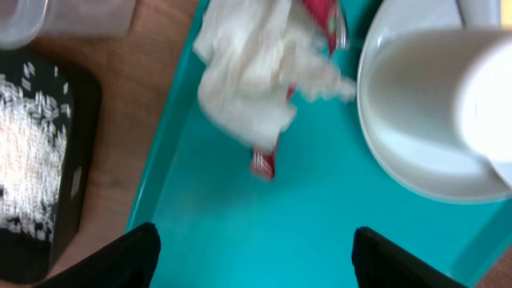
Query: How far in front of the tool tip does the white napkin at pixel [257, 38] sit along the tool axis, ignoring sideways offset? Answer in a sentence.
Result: Counting only the direction the gripper points, the white napkin at pixel [257, 38] is ahead of the jaw tips by 72 millimetres.
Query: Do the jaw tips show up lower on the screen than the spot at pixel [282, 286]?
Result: No.
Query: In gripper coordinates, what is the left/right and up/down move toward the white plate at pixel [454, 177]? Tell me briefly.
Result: It's 158 millimetres to the right and 42 millimetres down.
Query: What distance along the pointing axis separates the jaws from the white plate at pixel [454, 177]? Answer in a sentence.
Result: The forward offset of the white plate at pixel [454, 177] from the gripper's fingertips along the gripper's pointing direction is 103 millimetres.
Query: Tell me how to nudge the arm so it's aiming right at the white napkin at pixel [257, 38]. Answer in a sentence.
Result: For a straight-on approach to the white napkin at pixel [257, 38], shift the end effector 1 millimetre to the right and 63 millimetres up.
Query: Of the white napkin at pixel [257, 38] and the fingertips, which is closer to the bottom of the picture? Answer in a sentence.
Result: The fingertips are closer to the bottom edge than the white napkin at pixel [257, 38].
